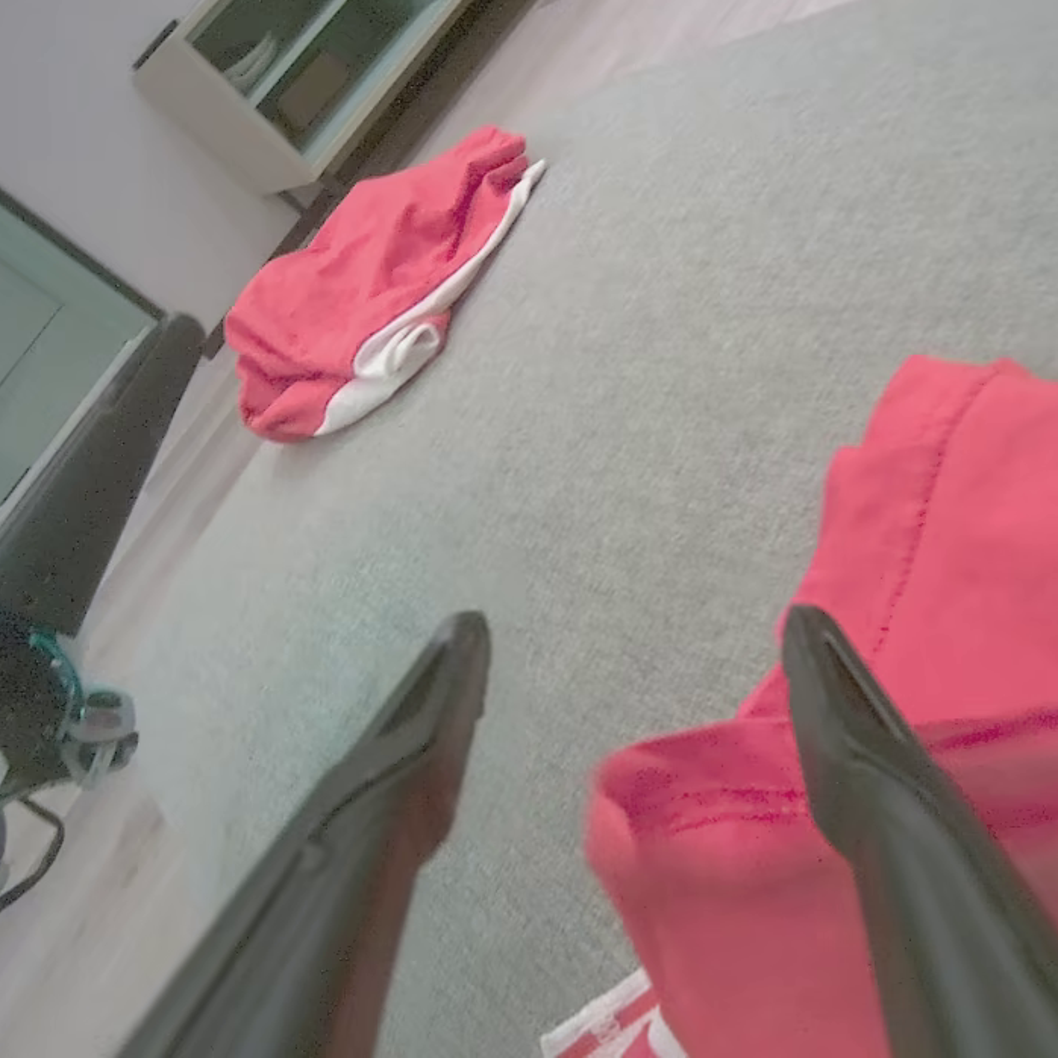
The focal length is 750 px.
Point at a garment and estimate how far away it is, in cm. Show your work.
Pixel: (337, 320)
Endpoints: (241, 407), (525, 155)
Apparent size = sqrt((525 - 241)^2 + (407 - 155)^2) = 380 px
True size: about 20.5 cm
Distance from the camera = focal length * true size / apparent size = 750 * 20.5 / 380 = 40.5 cm
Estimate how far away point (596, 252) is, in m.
0.33
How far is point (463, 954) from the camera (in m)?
0.20
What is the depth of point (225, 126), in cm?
174.2
